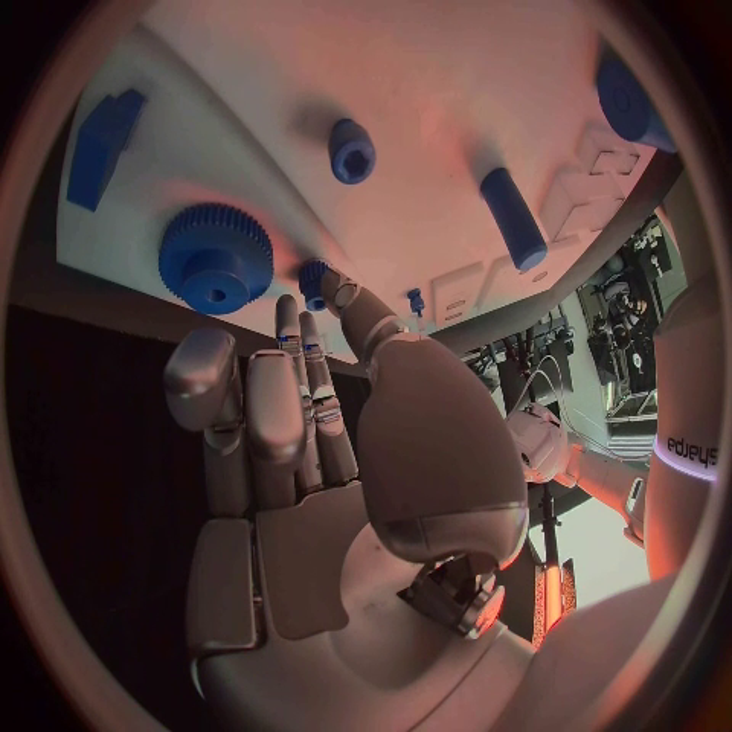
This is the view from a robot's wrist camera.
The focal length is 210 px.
Work out how much farther pixel column 458, row 240 lies from the camera than pixel column 487, row 202 does.
[1] 4.2 cm [2] 1.9 cm [3] 9.1 cm [4] 19.8 cm
1
Say the depth of pixel column 241, row 325.
[1] 24.0 cm [2] 11.2 cm [3] 16.4 cm [4] 7.6 cm
3
Taking depth into account, what's the distance between pixel column 241, row 325 and pixel column 487, row 202?
[1] 7.3 cm [2] 19.0 cm [3] 11.8 cm [4] 30.7 cm
2
